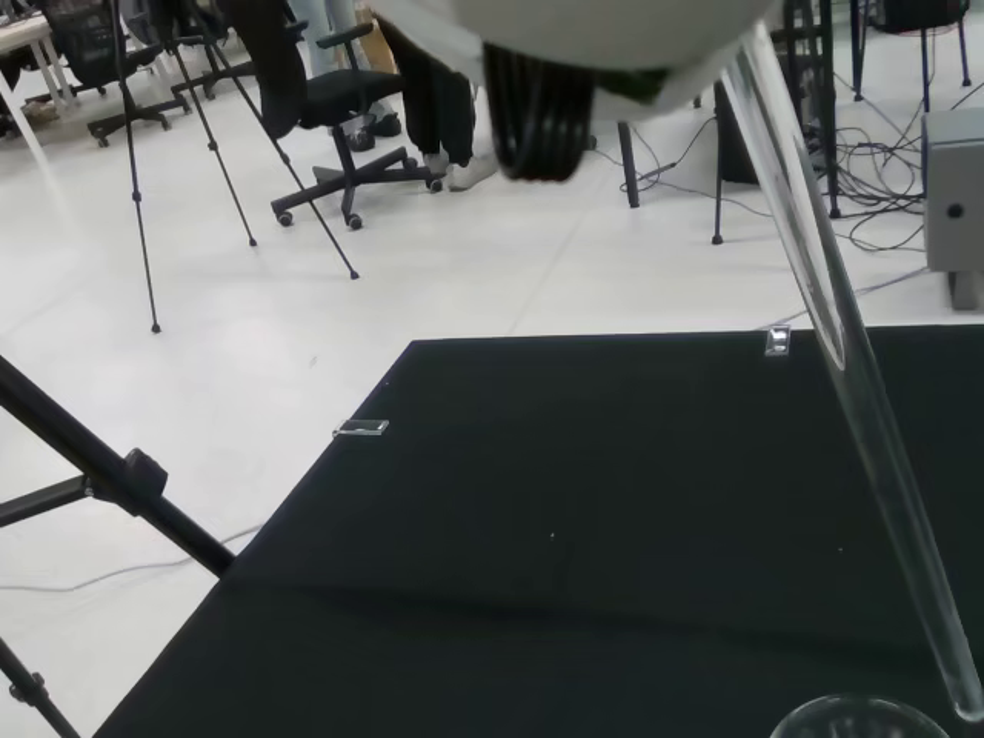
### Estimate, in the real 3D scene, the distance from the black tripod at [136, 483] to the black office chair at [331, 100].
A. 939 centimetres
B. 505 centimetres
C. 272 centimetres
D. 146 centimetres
C. 272 centimetres

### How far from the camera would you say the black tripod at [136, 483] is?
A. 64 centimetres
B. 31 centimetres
A. 64 centimetres

